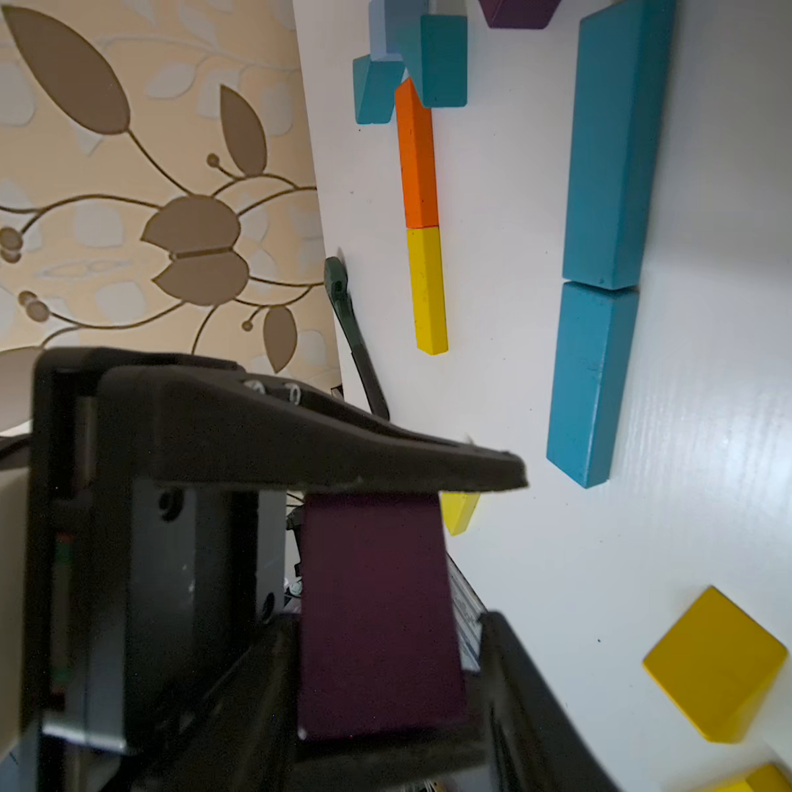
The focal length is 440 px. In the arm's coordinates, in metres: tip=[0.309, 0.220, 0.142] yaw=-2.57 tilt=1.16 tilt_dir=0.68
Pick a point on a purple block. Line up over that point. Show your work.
Purple block: at (381, 672)
Where the gripper would land: (781, 461)
Offset right in the picture: about 0.006 m (measured in the arm's xy plane; from this camera angle, the point appears left of the landing spot)
Offset up in the picture: about 0.001 m
Picture right, in the arm's axes = (cos(yaw), sin(yaw)) = (cos(-2.57), sin(-2.57)) = (-0.841, -0.541)
Picture up, in the arm's axes = (-sin(yaw), cos(yaw)) = (0.541, -0.841)
Move = offset right * picture right + offset up * picture up = 0.006 * (-0.841, -0.541) + 0.001 * (0.541, -0.841) = (-0.005, -0.004) m
Target = tip + move = (0.309, 0.220) + (-0.005, -0.004) = (0.304, 0.216) m
Length of the move = sqrt((-0.005)^2 + (-0.004)^2) = 0.006 m
Lined up to begin with (within 0.02 m)? 0.006 < 0.02, so yes
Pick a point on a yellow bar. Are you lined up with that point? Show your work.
Yellow bar: at (421, 237)
Where the gripper would land: (781, 461)
Offset right in the picture: about -0.227 m
Offset up in the picture: about 0.012 m
Picture right, in the arm's axes = (cos(yaw), sin(yaw)) = (cos(-2.57), sin(-2.57)) = (-0.841, -0.541)
Picture up, in the arm's axes = (-sin(yaw), cos(yaw)) = (0.541, -0.841)
Move = offset right * picture right + offset up * picture up = -0.227 * (-0.841, -0.541) + 0.012 * (0.541, -0.841) = (0.197, 0.113) m
Target = tip + move = (0.309, 0.220) + (0.197, 0.113) = (0.506, 0.333) m
Length of the move = sqrt(0.197^2 + 0.113^2) = 0.227 m
Lined up (within 0.02 m)? 0.227 >= 0.02, so no
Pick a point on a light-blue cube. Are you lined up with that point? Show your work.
Light-blue cube: at (596, 315)
Where the gripper would land: (781, 461)
Offset right in the picture: about -0.071 m
Offset up in the picture: about 0.021 m
Picture right, in the arm's axes = (cos(yaw), sin(yaw)) = (cos(-2.57), sin(-2.57)) = (-0.841, -0.541)
Picture up, in the arm's axes = (-sin(yaw), cos(yaw)) = (0.541, -0.841)
Move = offset right * picture right + offset up * picture up = -0.071 * (-0.841, -0.541) + 0.021 * (0.541, -0.841) = (0.071, 0.021) m
Target = tip + move = (0.309, 0.220) + (0.071, 0.021) = (0.380, 0.241) m
Length of the move = sqrt(0.071^2 + 0.021^2) = 0.074 m
Lined up (within 0.02 m)? 0.074 >= 0.02, so no
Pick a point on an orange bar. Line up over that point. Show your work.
Orange bar: at (416, 171)
Where the gripper would land: (781, 461)
Offset right in the picture: about -0.234 m
Offset up in the picture: about 0.051 m
Picture right, in the arm's axes = (cos(yaw), sin(yaw)) = (cos(-2.57), sin(-2.57)) = (-0.841, -0.541)
Picture up, in the arm's axes = (-sin(yaw), cos(yaw)) = (0.541, -0.841)
Move = offset right * picture right + offset up * picture up = -0.234 * (-0.841, -0.541) + 0.051 * (0.541, -0.841) = (0.224, 0.084) m
Target = tip + move = (0.309, 0.220) + (0.224, 0.084) = (0.533, 0.304) m
Length of the move = sqrt(0.224^2 + 0.084^2) = 0.239 m
Lined up to begin with (within 0.02 m)? 0.239 >= 0.02, so no
